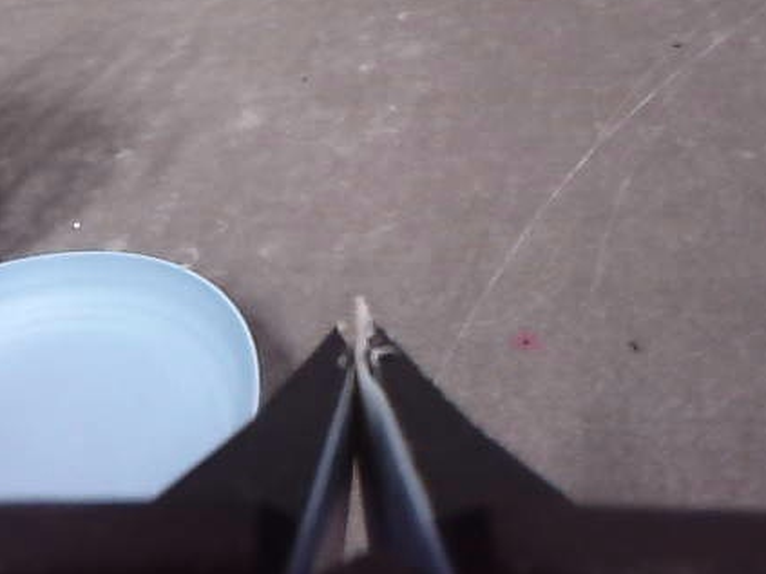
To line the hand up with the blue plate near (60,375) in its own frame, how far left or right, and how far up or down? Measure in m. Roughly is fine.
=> In the gripper's frame, pointing the fingers straight at the blue plate near (60,375) calls for a shift of 0.11 metres to the left and 0.11 metres down.
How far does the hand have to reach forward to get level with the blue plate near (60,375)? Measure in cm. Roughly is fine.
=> About 15 centimetres, forward only.
